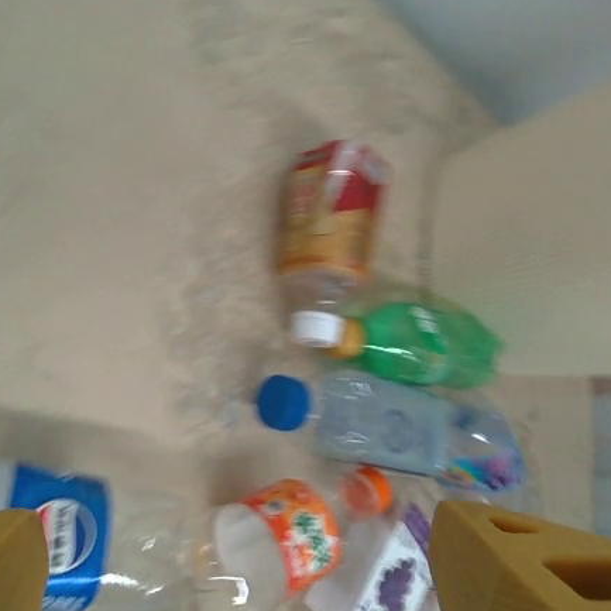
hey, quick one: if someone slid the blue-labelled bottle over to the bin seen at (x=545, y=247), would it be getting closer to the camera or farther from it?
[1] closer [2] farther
2

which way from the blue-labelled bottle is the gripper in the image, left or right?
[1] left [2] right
2

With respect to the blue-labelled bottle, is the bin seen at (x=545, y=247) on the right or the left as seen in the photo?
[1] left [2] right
2

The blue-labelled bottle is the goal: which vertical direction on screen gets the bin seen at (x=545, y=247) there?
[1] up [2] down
2

